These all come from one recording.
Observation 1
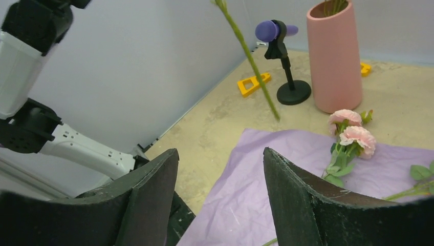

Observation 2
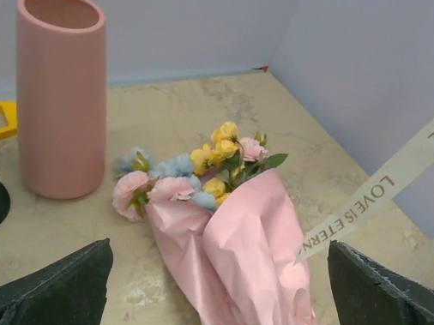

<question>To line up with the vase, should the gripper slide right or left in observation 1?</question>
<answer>Right.</answer>
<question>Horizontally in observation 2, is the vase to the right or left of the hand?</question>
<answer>Left.</answer>
